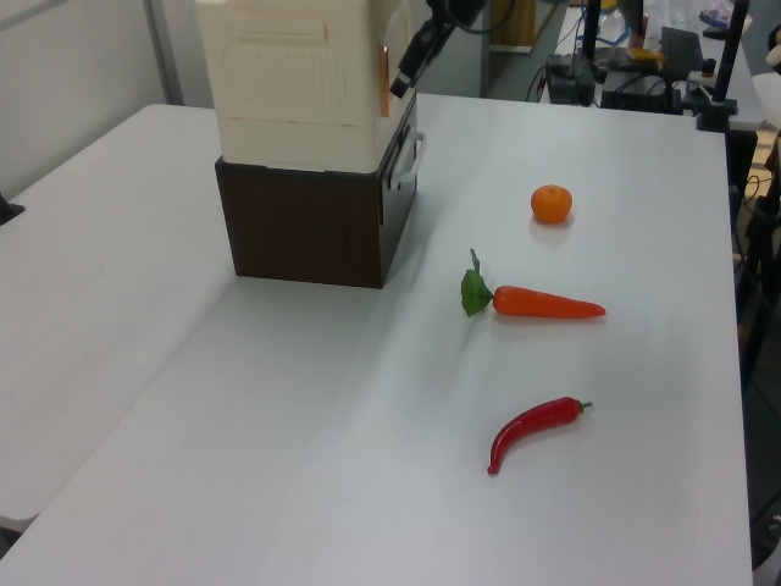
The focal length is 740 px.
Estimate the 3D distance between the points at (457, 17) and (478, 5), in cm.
3.2
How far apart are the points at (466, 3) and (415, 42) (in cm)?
8.1
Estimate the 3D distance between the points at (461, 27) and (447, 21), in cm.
2.3
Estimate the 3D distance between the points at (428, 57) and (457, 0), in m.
0.086
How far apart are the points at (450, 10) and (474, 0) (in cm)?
3.2
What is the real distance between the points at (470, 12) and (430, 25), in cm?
5.4
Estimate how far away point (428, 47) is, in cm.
96.3
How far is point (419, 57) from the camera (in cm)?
97.9
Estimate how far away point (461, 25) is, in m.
0.976
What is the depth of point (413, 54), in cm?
97.9
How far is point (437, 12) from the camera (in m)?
0.967
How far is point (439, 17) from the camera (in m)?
0.969
